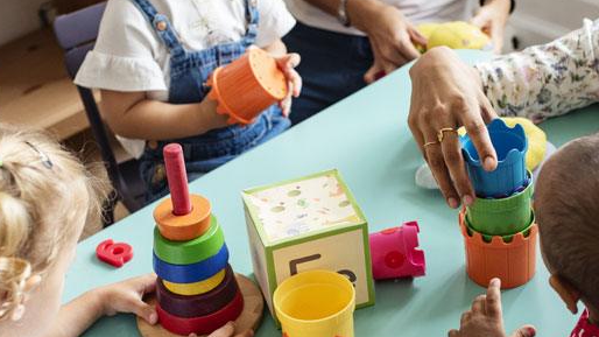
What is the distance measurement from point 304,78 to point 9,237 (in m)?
1.27

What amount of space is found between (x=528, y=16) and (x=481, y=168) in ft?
6.98

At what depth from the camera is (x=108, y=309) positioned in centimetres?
141

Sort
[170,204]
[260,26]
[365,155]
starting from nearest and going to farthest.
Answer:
[170,204], [365,155], [260,26]

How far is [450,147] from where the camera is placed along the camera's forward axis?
4.62 ft

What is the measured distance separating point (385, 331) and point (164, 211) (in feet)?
0.99

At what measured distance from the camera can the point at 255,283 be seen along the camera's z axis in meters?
1.43

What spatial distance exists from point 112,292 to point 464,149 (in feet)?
1.57

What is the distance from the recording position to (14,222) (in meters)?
1.18

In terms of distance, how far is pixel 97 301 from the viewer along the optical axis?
1.40 m

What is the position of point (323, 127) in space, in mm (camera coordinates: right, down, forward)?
(38, -64, 1726)

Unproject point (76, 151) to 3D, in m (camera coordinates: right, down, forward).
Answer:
(-0.62, -0.05, 3.13)

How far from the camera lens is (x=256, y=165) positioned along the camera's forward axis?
1657mm

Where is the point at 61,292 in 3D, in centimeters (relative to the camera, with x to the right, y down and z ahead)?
(-27, 14, 129)

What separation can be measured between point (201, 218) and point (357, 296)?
220 mm

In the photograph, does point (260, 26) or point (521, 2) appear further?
point (521, 2)

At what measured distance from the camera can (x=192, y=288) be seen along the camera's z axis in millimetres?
1335

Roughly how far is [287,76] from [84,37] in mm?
537

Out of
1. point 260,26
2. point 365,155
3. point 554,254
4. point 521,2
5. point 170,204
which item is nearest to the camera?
point 554,254

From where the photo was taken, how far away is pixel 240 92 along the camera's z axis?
5.69 feet

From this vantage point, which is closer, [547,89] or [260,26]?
[547,89]

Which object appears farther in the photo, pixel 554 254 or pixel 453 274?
pixel 453 274

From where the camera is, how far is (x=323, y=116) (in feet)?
5.76
